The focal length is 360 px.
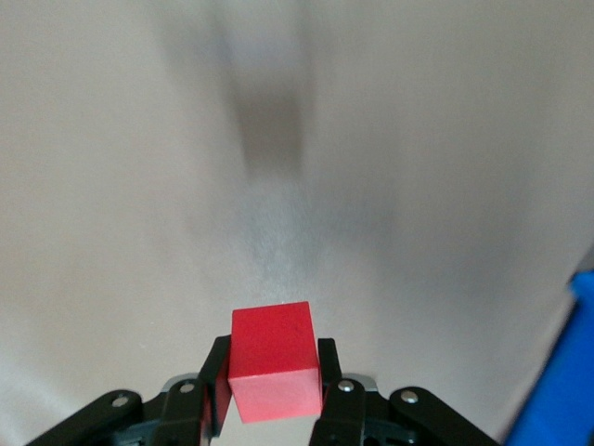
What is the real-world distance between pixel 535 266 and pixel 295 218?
0.20 metres

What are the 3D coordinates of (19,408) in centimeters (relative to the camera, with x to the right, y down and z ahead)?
(-25.3, 16.6, 32.3)

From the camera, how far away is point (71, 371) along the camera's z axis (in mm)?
305

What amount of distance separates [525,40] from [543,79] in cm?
2.8

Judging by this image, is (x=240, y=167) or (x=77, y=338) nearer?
(x=240, y=167)

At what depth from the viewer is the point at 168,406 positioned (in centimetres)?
10.6

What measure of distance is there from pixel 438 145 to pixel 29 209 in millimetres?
264

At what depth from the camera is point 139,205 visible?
0.23 metres

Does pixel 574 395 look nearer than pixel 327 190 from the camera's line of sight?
No

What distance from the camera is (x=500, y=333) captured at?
328 mm

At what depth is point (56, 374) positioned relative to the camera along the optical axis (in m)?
0.30

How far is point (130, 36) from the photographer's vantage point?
0.18 metres

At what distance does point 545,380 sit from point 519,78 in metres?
0.33

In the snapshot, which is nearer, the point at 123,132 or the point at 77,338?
the point at 123,132

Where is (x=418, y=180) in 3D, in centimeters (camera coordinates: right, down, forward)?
(7.9, -2.9, 24.0)

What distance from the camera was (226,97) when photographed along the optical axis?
20.2 centimetres

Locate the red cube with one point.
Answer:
[273, 360]

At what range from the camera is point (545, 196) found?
25.5cm
